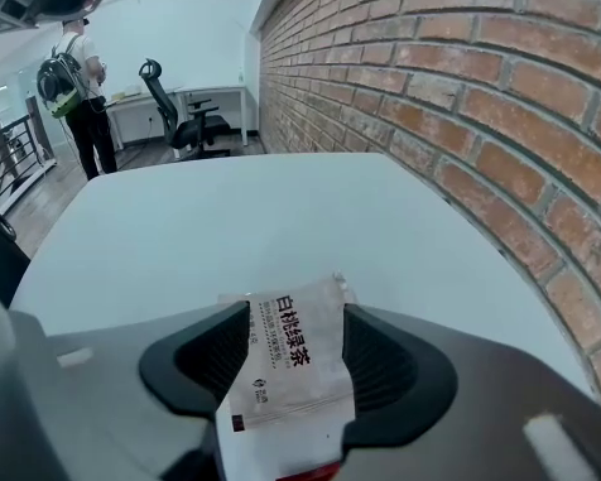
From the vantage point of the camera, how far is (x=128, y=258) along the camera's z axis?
0.478 ft

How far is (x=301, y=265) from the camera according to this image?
16.5 centimetres

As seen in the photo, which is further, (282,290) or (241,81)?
(241,81)

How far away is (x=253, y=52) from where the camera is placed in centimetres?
164.1

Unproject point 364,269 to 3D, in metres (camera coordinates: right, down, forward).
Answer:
(0.058, 0.027, 0.168)

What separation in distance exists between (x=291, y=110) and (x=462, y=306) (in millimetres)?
1155

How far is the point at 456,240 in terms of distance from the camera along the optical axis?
0.206m

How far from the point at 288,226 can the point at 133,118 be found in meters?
3.179

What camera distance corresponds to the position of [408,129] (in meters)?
0.301

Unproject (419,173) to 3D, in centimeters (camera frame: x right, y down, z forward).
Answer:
(22.5, -12.0, 30.8)

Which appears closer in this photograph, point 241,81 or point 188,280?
point 188,280

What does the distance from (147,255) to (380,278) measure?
217 millimetres

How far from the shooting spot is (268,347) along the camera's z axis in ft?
0.390

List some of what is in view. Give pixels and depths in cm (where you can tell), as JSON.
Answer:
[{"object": "white desk", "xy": [205, 91], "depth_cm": 156.1}, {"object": "white paper tea packet", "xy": [289, 360], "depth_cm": 11.5}, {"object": "black office chair", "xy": [184, 131], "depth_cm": 131.6}, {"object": "backpack", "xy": [57, 83]}]

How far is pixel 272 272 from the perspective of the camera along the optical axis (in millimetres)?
158

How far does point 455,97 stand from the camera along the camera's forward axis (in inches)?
7.65

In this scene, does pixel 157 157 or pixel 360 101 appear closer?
pixel 360 101

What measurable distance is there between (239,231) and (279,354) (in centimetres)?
11.6
